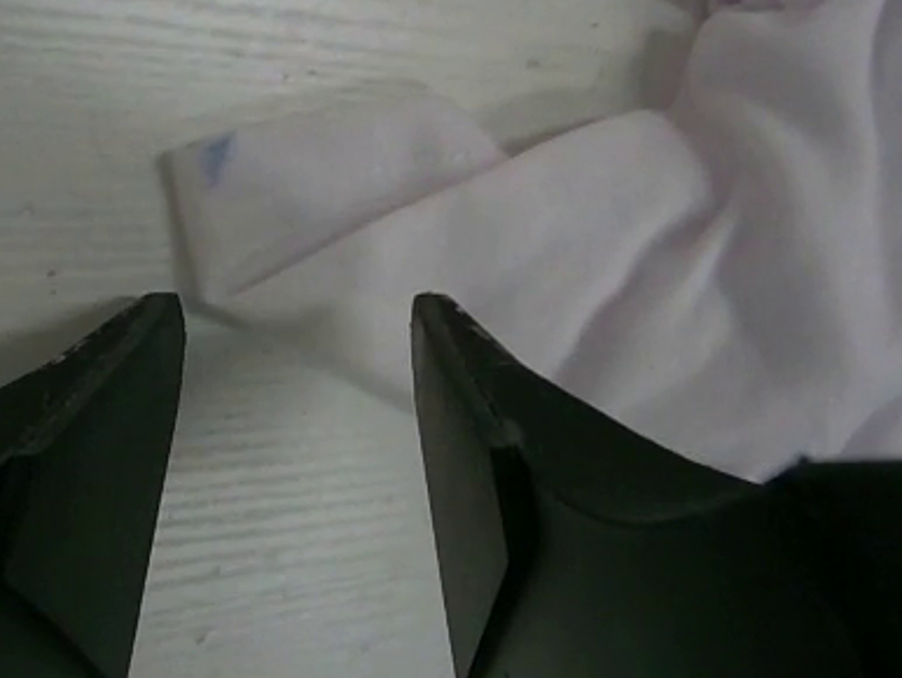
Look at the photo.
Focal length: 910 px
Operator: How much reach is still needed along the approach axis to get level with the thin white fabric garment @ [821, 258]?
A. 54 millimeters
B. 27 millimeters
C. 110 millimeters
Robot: B. 27 millimeters
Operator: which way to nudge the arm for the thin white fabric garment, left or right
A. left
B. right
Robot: B. right
